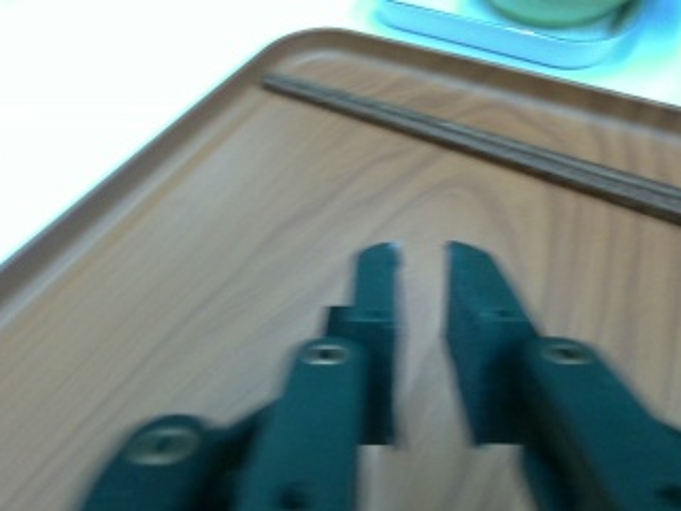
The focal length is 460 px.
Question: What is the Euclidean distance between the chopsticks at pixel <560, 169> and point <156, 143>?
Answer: Estimated: 0.171 m.

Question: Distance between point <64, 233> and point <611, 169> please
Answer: I'd say 0.217 m.

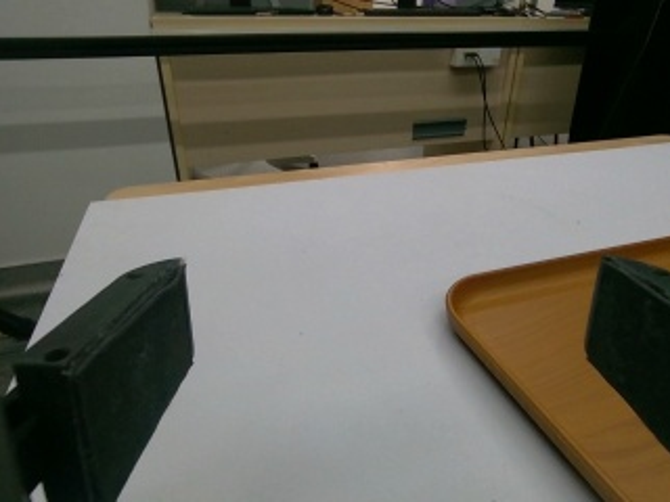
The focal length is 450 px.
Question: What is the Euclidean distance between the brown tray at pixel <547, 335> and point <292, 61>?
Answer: Estimated: 1.270 m.

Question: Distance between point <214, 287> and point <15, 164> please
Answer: I'd say 1.228 m.

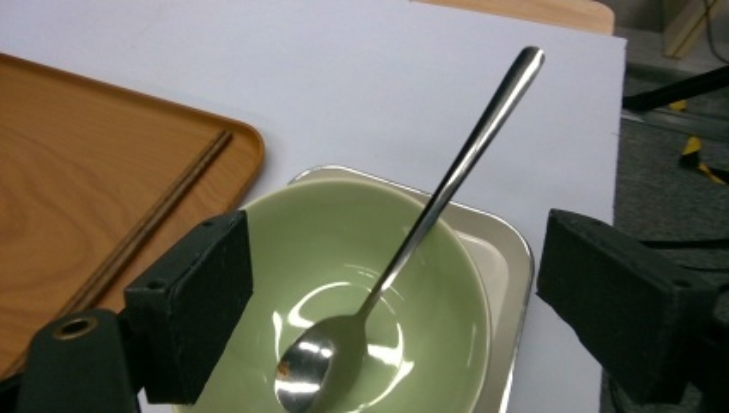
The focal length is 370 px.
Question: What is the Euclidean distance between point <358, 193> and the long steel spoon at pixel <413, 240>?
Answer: Estimated: 0.034 m.

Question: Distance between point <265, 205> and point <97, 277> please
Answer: I'd say 0.128 m.

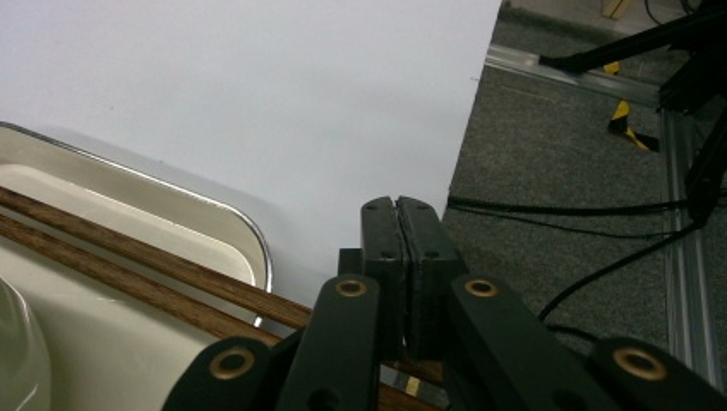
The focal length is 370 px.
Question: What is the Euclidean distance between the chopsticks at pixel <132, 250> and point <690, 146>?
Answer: Estimated: 1.249 m.

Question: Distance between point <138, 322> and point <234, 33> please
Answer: I'd say 0.147 m.

